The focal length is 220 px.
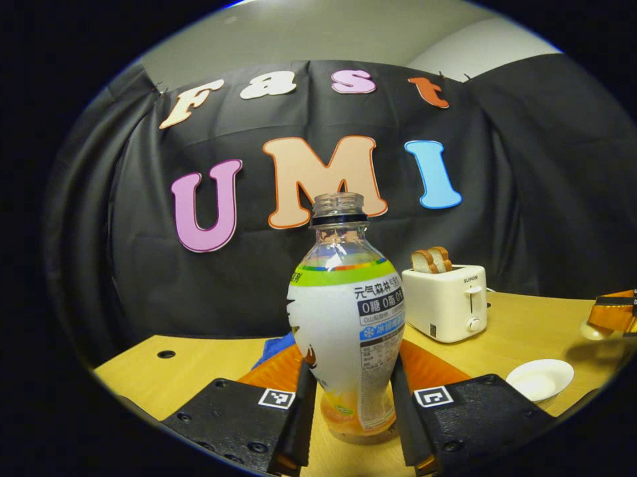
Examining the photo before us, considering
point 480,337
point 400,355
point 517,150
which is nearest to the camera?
point 400,355

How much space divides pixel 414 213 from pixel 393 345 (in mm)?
644

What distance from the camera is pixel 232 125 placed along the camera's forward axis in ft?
2.088

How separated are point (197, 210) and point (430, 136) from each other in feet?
2.980

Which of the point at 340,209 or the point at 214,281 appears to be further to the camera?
the point at 214,281

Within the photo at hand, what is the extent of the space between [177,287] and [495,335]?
0.884 metres

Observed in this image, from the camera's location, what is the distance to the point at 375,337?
0.077 metres

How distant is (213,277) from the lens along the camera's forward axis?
1.974 feet

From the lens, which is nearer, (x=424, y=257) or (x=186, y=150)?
(x=424, y=257)

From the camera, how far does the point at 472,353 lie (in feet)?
0.839

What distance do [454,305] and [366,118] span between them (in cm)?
74.4

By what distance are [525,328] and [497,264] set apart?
1.523 feet

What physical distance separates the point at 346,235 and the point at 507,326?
0.500m

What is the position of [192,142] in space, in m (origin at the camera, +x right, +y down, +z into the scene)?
(-0.497, -0.404, 0.630)

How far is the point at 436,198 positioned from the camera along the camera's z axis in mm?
640

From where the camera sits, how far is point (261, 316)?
1.983ft

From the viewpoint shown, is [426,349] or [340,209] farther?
[426,349]

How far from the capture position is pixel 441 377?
6.6cm

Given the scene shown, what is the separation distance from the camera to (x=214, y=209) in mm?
618

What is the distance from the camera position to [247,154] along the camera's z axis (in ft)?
2.026

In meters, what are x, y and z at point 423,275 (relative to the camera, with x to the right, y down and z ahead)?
(0.218, 0.089, 0.403)

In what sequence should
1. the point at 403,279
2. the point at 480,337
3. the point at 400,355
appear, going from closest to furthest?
the point at 400,355
the point at 480,337
the point at 403,279

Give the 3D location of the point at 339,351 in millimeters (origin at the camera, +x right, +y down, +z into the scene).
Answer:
(7, 55, 79)
